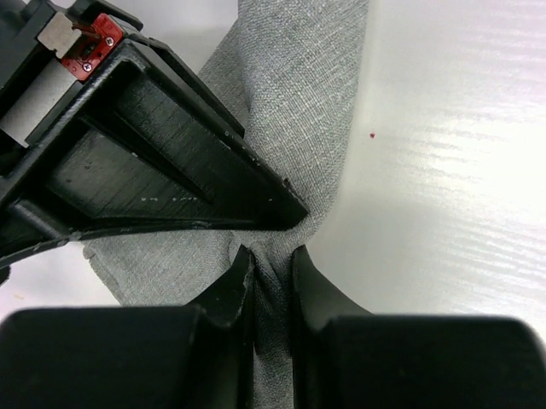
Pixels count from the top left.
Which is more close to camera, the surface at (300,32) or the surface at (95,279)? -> the surface at (300,32)
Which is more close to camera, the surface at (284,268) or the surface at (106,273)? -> the surface at (284,268)
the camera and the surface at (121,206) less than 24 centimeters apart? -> yes
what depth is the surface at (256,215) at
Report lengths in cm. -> approximately 12 centimeters
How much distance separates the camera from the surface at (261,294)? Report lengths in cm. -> approximately 12 centimeters
